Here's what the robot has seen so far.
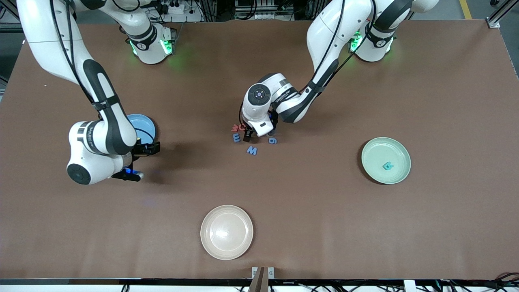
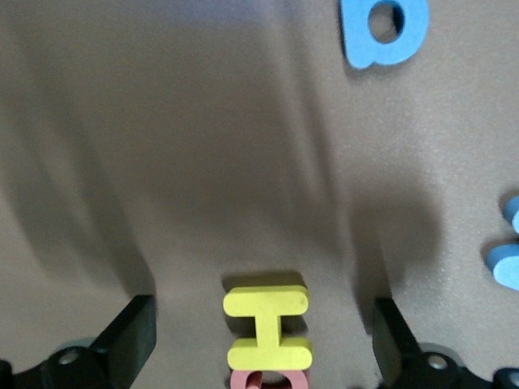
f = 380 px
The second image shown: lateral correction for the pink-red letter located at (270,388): right: 0.3 centimetres
